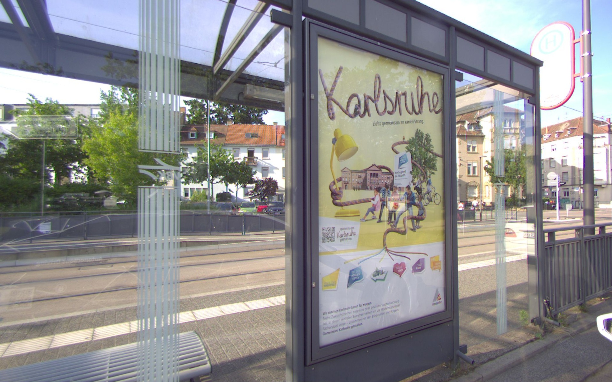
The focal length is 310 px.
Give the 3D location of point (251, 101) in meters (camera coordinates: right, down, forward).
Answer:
(-0.62, -0.97, 3.45)

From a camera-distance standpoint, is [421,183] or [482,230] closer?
[421,183]

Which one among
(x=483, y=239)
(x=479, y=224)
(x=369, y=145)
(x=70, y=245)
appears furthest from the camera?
(x=479, y=224)

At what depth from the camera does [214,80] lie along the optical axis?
152 centimetres

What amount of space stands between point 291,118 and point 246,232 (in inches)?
467

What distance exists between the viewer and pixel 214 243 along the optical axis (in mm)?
10327

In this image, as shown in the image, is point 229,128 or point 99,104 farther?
point 229,128

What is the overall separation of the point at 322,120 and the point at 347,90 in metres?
0.30

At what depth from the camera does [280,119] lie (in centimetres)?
182

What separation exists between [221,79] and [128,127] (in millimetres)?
481

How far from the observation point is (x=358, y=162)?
1.95m

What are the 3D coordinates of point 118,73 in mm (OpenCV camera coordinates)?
(-810, -494, 1338)

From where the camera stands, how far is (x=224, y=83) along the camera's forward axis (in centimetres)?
157

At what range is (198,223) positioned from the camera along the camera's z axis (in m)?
12.8

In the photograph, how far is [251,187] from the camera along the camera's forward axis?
1.61 metres

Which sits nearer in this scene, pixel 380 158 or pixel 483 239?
pixel 380 158

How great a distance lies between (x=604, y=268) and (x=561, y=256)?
4.73 feet

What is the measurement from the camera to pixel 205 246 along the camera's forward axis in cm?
1005

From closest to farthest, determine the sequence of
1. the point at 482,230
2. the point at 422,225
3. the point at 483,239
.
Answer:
the point at 422,225 < the point at 483,239 < the point at 482,230

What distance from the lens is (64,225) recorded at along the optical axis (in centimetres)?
1060

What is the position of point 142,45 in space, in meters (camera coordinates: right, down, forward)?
(-0.66, -0.56, 1.24)

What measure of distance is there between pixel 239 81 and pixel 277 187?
563 mm

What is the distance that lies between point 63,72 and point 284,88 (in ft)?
7.12
